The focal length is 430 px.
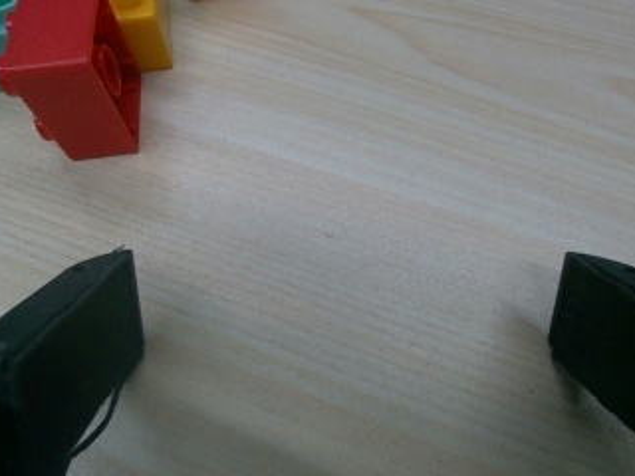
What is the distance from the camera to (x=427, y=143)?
0.124 m

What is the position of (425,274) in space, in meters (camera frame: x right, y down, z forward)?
(0.026, 0.009, 0.106)

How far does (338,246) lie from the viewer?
0.109 m

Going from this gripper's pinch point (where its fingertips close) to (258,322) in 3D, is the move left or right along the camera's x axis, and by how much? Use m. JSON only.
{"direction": "left", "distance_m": 0.019}

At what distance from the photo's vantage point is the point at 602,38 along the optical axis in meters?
0.147

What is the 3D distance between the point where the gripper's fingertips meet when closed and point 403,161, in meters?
0.034

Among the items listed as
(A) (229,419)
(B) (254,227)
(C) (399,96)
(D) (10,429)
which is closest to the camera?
(D) (10,429)

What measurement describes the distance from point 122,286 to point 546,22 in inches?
6.29

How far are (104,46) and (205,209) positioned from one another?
0.152 feet

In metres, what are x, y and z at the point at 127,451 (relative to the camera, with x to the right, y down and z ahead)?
(-0.039, 0.043, 0.086)

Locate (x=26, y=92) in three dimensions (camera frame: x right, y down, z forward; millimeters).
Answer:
(-66, -33, 96)

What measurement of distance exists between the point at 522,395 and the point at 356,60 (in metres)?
0.107

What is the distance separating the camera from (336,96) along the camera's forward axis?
0.132 m

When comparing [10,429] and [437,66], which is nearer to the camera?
[10,429]

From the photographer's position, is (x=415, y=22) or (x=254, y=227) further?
(x=415, y=22)

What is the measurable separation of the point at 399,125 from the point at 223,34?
6.9cm

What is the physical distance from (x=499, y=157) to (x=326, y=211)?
0.052 meters

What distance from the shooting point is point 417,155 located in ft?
0.401

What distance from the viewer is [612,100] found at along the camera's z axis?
0.134 metres

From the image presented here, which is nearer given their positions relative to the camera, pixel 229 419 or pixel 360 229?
pixel 229 419

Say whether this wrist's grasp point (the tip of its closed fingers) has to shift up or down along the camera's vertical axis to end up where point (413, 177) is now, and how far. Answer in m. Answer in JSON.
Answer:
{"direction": "up", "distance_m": 0.023}

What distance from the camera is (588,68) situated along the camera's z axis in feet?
0.459

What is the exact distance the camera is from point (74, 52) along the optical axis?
0.093m

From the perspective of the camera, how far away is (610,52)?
14.4cm

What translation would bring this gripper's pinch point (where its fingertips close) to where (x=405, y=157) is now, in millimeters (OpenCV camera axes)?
(19, -29, 9)

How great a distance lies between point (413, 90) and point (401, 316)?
0.073m

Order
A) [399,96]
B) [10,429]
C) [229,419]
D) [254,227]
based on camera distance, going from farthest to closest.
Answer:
1. [399,96]
2. [254,227]
3. [229,419]
4. [10,429]
